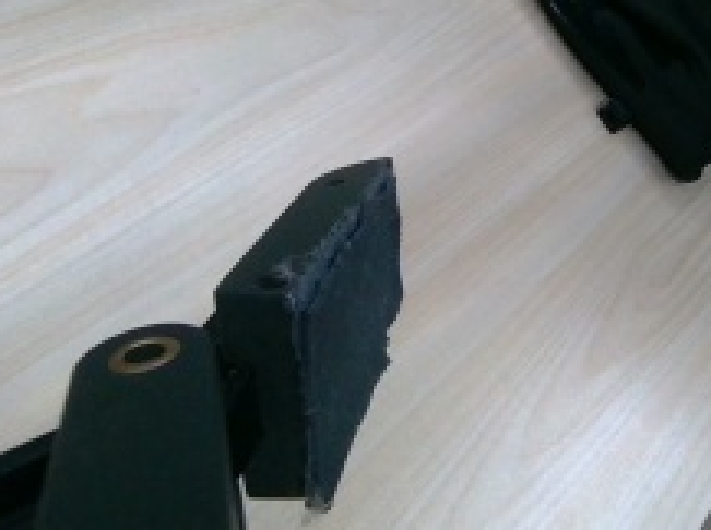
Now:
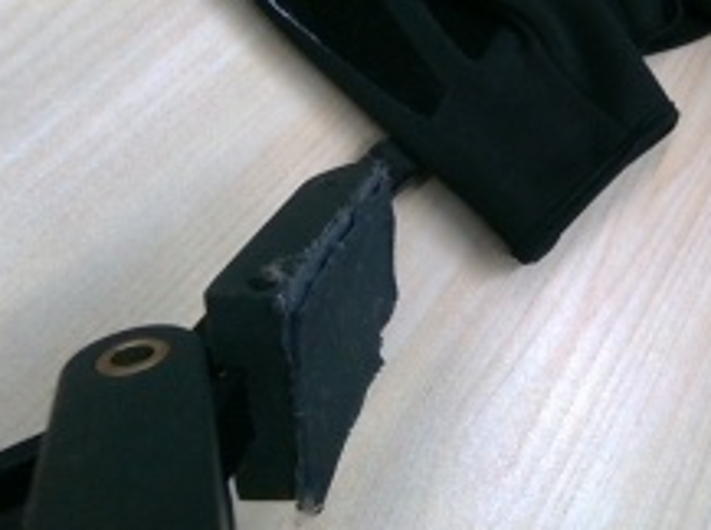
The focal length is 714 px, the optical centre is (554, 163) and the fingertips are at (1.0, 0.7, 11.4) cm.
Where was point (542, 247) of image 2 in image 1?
[694, 175]
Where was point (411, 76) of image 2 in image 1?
[628, 71]
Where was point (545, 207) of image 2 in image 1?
[698, 151]
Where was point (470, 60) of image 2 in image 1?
[660, 69]
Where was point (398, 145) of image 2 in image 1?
[623, 104]
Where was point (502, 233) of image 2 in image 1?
[669, 164]
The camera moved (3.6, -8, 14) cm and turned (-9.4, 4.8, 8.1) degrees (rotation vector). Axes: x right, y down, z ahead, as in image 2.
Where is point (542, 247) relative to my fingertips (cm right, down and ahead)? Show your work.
Same point in image 1: (694, 175)
Lens distortion: small
Corrected for the turn = (694, 175) rotated by (9.4, -4.8, -8.1) degrees = (626, 42)
Shift in y = 42 - 247 = -205 px
Pixels from centre = 42 - 163 = -121 px
Depth = (focal length * move down - pixels from centre * move ahead) / shift = (714 * (-8) - (-121) * 14) / (-205) = (-5712 - (-1694)) / (-205) = -4018 / (-205) = 19.6 cm
Right of the camera = (x - centre x) * depth / focal length = (542 - 554) * 19.6 / 714 = -0.3 cm
Down from the camera = (y - centre y) * depth / focal length = (247 - 163) * 19.6 / 714 = 2.3 cm
From the fingertips = (right, down, depth) - fingertips = (-0.3, 2.3, 19.6) - (1.0, 0.7, 11.4) = (-1.3, 1.6, 8.2) cm
Would the fingertips close on that exact spot? no
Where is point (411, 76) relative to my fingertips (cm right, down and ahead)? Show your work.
Same point in image 1: (628, 71)
Lens distortion: small
Corrected for the turn = (628, 71) rotated by (9.4, -4.8, -8.1) degrees = (547, -56)
Shift in x = 547 - 411 = 136 px
Pixels from centre = 547 - 554 = -7 px
Depth = (focal length * move right - pixels from centre * move ahead) / shift = (714 * 3.6 - (-7) * 14) / 136 = (2570.4 - (-98)) / 136 = 2668.4 / 136 = 19.6 cm
Right of the camera = (x - centre x) * depth / focal length = (411 - 554) * 19.6 / 714 = -3.9 cm
Down from the camera = (y - centre y) * depth / focal length = (76 - 163) * 19.6 / 714 = -2.4 cm
From the fingertips = (right, down, depth) - fingertips = (-3.9, -2.4, 19.6) - (1.0, 0.7, 11.4) = (-4.9, -3.1, 8.2) cm
Would the fingertips close on that exact spot? no
